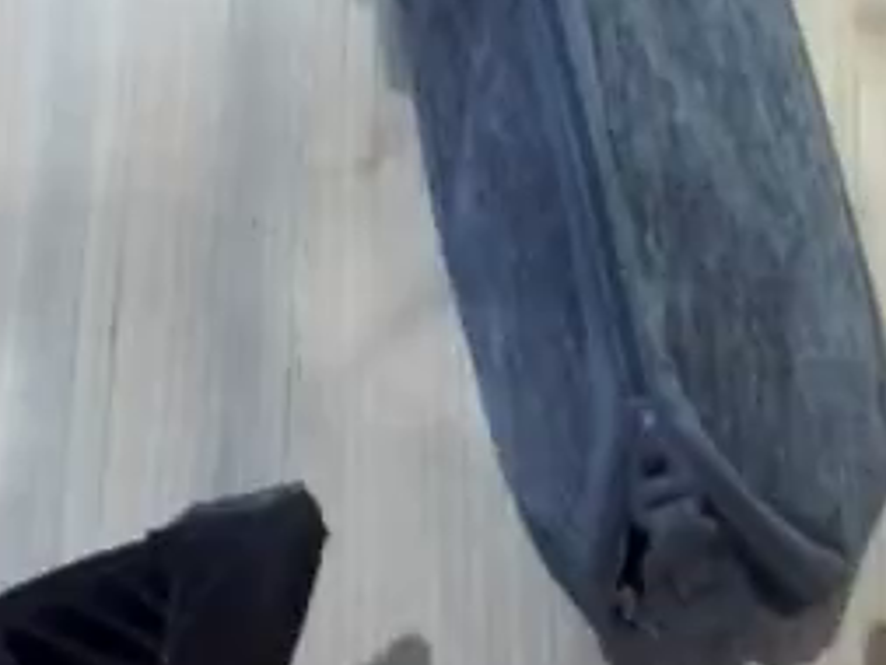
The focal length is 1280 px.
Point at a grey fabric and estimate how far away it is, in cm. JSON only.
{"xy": [625, 124], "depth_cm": 22.9}
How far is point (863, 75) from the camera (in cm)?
31.7
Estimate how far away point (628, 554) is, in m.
0.230
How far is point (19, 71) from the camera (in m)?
0.330
